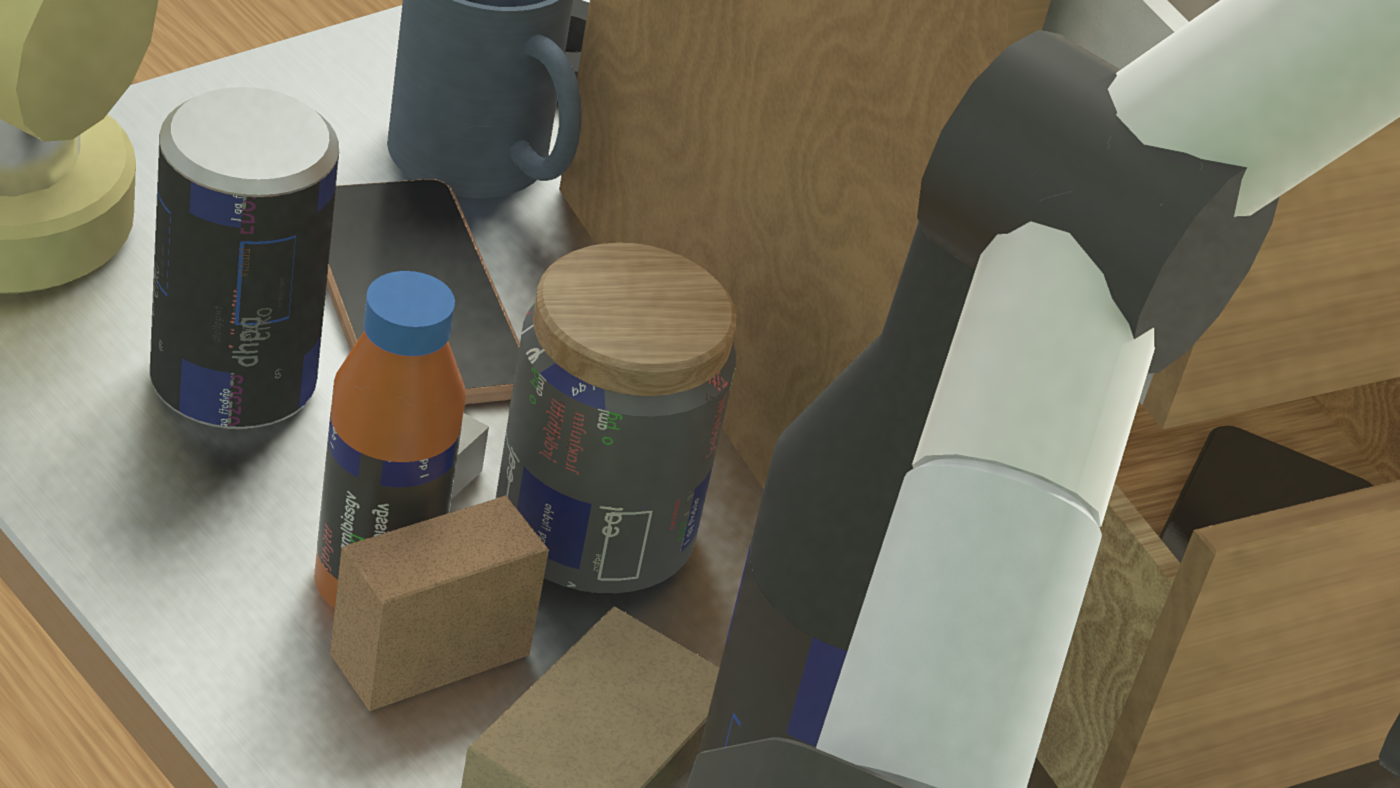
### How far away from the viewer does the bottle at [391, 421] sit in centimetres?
90.5 cm

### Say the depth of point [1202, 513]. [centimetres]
105.1 cm

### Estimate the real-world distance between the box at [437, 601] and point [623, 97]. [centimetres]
28.4 cm

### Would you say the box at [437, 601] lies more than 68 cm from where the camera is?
Yes

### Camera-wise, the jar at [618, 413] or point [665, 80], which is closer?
The jar at [618, 413]

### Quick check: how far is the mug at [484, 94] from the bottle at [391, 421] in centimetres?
26.9 cm

